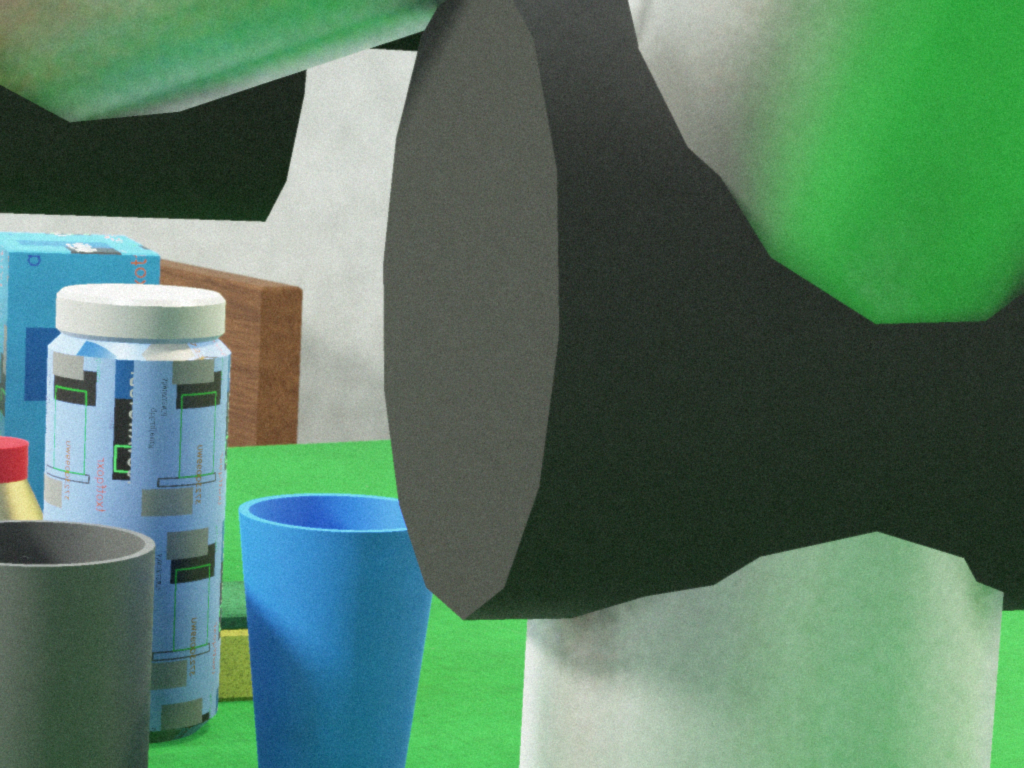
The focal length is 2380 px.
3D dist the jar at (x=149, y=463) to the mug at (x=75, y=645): 9.9 centimetres
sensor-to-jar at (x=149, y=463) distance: 80.0 centimetres
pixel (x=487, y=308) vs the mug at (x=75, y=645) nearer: Pixel (x=487, y=308)
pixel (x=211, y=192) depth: 47.6 centimetres
